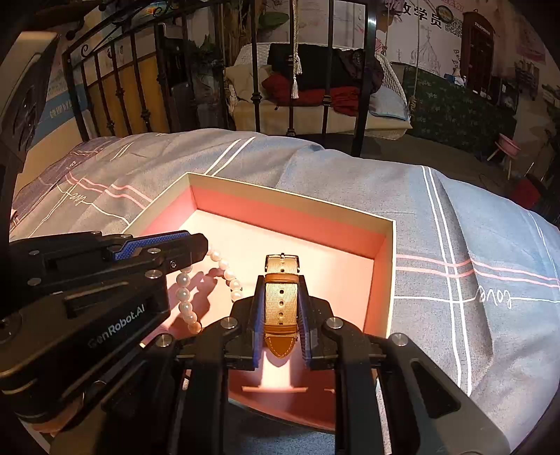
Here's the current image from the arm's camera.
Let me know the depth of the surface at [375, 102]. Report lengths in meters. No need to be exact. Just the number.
1.03

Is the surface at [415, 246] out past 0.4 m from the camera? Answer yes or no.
no

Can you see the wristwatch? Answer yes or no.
yes

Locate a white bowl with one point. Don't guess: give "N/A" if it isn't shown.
N/A

